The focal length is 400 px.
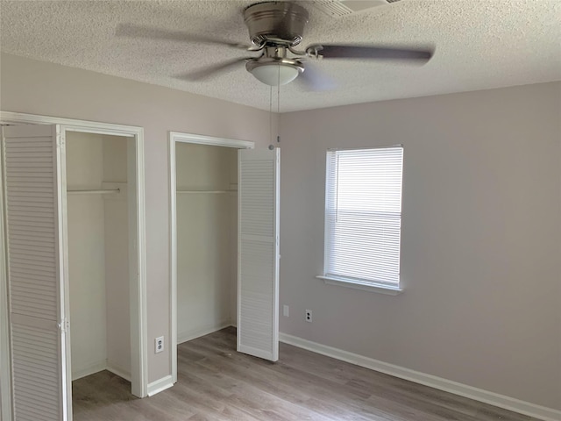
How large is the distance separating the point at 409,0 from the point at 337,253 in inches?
109

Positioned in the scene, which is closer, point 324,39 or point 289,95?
point 324,39

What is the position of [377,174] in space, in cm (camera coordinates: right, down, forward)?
(92, -34, 380)

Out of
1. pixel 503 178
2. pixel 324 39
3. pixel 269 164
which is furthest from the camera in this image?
pixel 269 164

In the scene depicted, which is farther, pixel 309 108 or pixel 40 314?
pixel 309 108

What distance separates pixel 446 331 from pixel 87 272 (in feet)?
10.6

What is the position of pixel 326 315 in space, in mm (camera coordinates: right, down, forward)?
(477, 1086, 4160)

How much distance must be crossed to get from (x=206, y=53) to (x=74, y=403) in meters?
2.85

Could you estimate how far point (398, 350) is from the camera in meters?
3.70

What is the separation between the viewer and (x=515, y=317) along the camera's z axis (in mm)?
3125

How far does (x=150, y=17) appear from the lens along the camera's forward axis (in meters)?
1.90

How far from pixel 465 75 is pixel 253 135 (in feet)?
7.02

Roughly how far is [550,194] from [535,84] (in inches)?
32.4

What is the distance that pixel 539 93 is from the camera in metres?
2.98

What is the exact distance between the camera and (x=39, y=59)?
256cm

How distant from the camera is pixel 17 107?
2482 millimetres

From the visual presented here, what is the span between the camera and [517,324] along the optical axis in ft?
10.2

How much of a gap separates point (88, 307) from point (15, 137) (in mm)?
1866

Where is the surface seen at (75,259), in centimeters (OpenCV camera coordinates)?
(-182, 43, 356)

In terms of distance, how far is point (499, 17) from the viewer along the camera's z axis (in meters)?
1.83

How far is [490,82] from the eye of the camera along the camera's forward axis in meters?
2.97

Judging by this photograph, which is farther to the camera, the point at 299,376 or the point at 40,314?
the point at 299,376

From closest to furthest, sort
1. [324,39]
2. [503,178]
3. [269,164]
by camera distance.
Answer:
[324,39]
[503,178]
[269,164]
